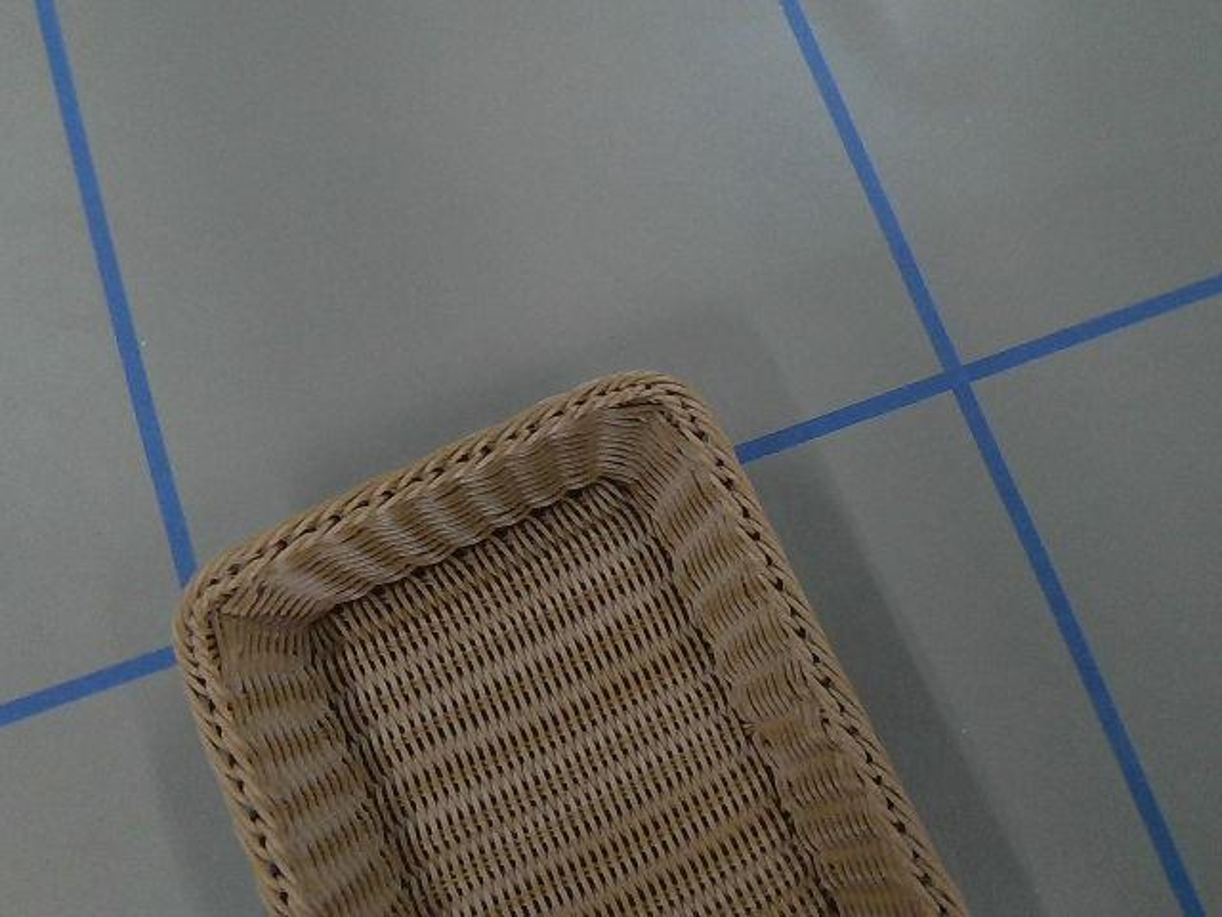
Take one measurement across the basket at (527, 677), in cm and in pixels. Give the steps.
True size ~ 24.5 cm
Edges: (259, 885), (818, 628)
Size in pixels = sqrt((818 - 259)**2 + (885 - 628)**2) = 615 px
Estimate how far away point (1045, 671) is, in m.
0.43
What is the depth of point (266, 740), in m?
0.38
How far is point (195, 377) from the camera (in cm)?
45.4
